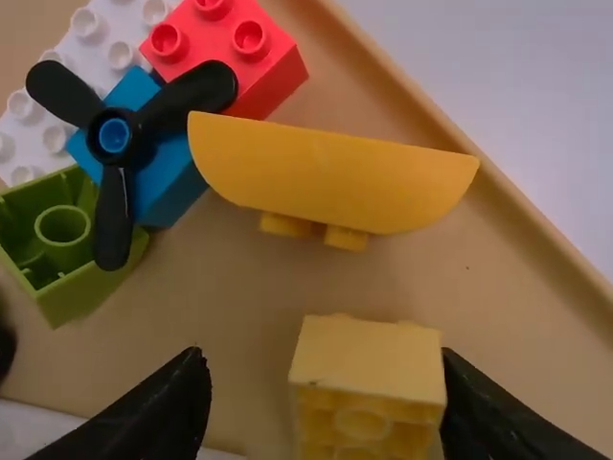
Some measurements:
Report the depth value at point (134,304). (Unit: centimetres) 12 centimetres
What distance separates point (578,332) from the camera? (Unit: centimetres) 10 centimetres
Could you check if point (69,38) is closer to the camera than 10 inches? yes
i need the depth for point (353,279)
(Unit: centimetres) 11 centimetres
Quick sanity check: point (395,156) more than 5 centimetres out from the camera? yes
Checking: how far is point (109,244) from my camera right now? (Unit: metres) 0.10 metres
